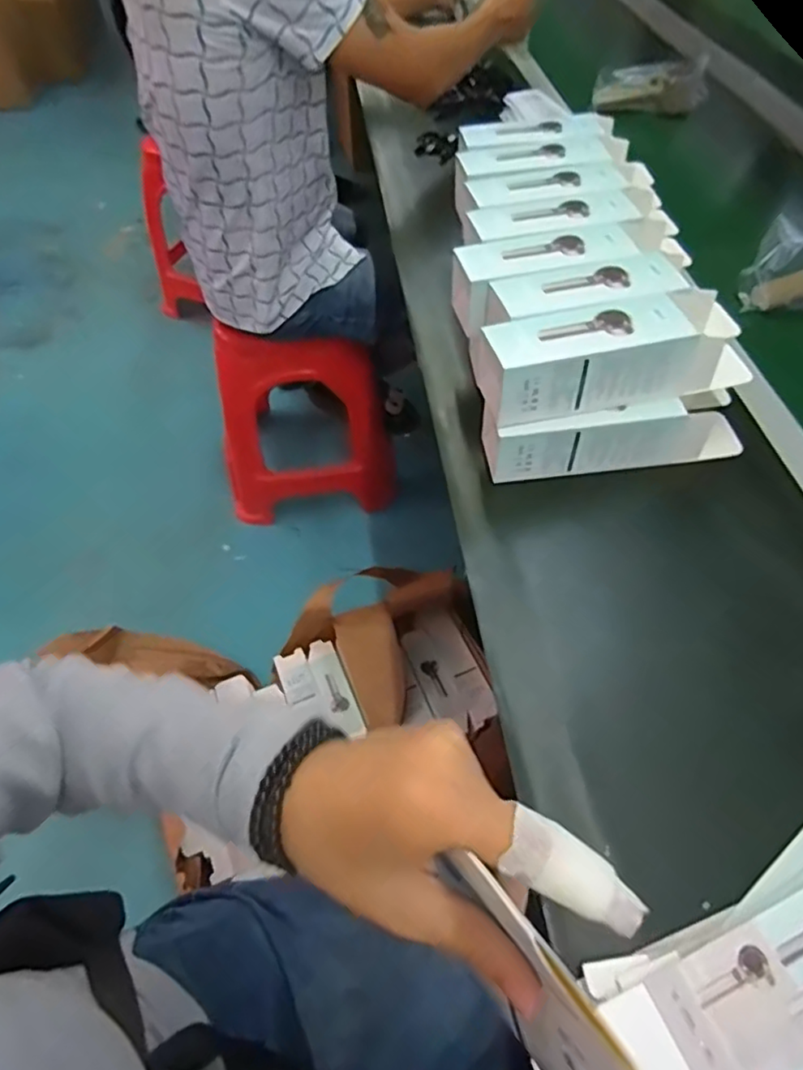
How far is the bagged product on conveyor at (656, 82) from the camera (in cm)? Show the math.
Opposite edges: (591, 98), (705, 84)
True size ~ 19.3 cm
Apparent size = sqrt((705 - 591)**2 + (98 - 84)**2) = 115 px
Focal length ~ 600 px
Depth = focal length * true size / apparent size = 600 * 19.3 / 115 = 100.7 cm
